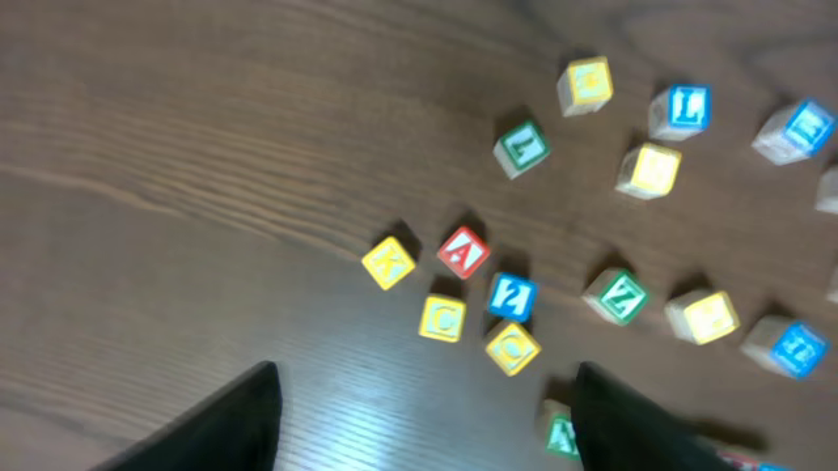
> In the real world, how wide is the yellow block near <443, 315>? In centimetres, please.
3.0 centimetres
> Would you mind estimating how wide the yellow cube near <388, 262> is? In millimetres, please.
31 millimetres
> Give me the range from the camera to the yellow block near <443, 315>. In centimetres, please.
32.0 centimetres
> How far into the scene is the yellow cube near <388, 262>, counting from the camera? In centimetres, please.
32.2 centimetres
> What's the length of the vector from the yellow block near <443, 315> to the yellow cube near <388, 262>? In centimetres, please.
5.8 centimetres
